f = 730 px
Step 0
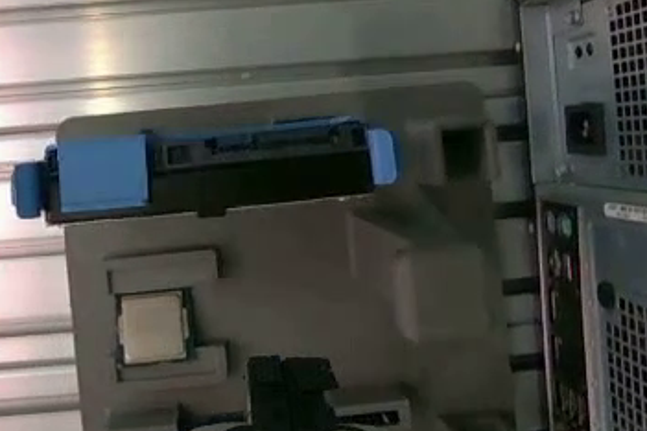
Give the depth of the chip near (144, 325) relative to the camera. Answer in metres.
0.357 m
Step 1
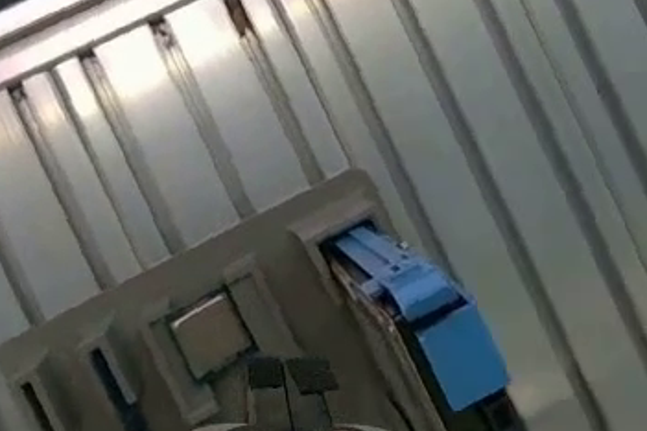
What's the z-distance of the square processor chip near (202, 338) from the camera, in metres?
0.356 m
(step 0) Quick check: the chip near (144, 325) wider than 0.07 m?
No
